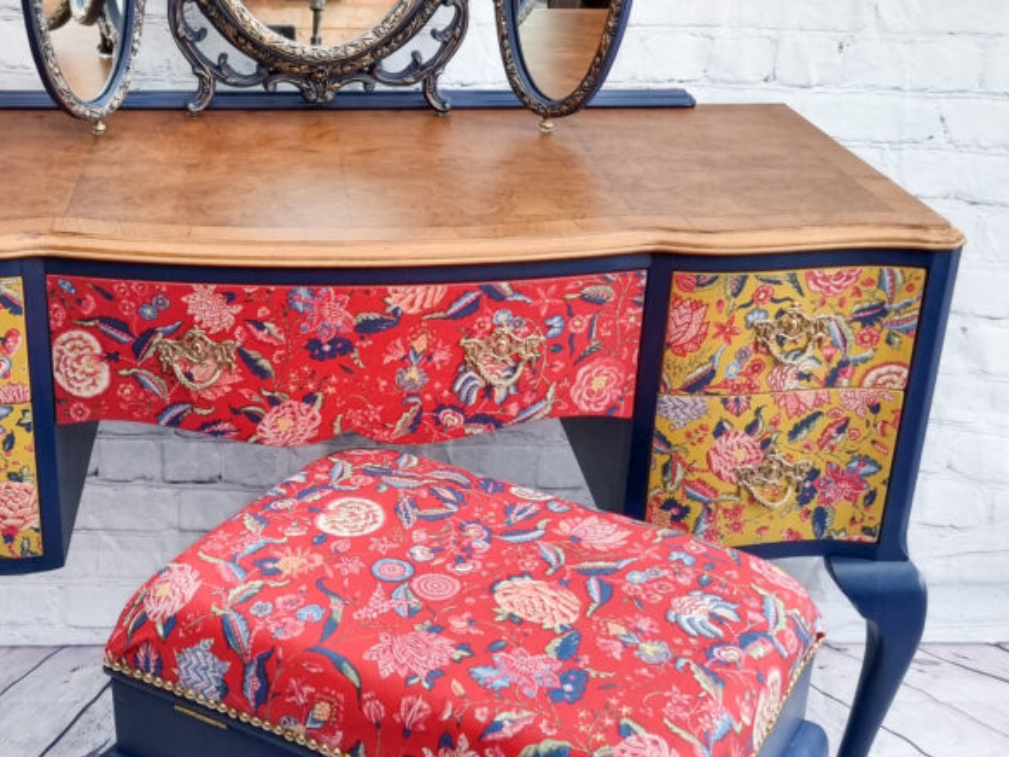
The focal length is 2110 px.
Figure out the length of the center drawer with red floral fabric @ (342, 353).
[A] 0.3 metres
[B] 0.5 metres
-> B
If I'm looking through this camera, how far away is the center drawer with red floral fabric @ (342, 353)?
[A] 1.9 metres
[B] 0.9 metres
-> A
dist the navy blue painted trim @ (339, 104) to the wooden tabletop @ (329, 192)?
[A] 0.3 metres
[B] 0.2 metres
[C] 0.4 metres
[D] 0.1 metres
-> A
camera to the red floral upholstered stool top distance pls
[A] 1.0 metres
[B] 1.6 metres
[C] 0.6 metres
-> B
